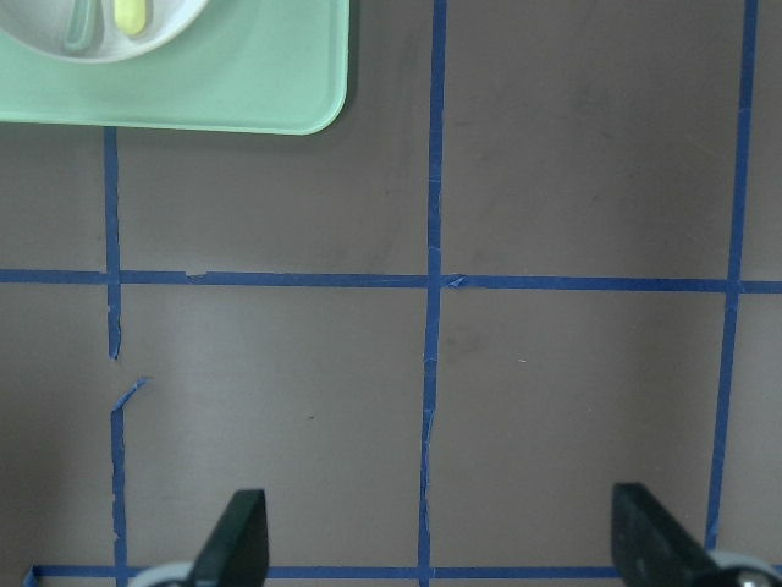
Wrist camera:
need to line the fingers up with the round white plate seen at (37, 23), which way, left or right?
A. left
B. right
A.

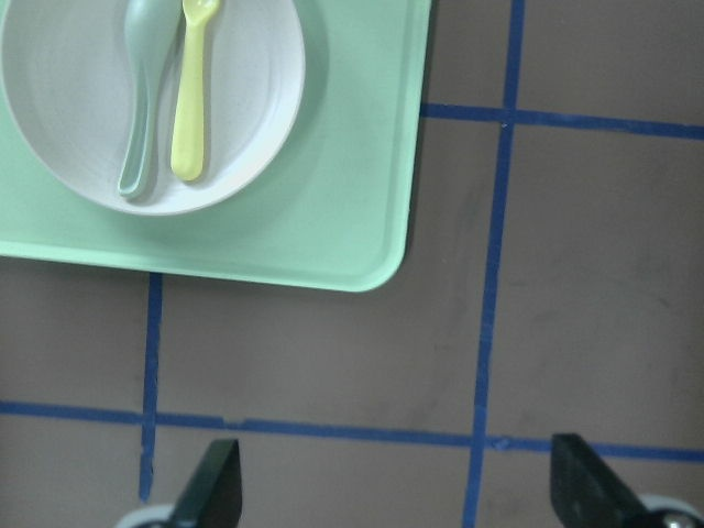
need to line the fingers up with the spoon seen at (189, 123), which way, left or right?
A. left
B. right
A.

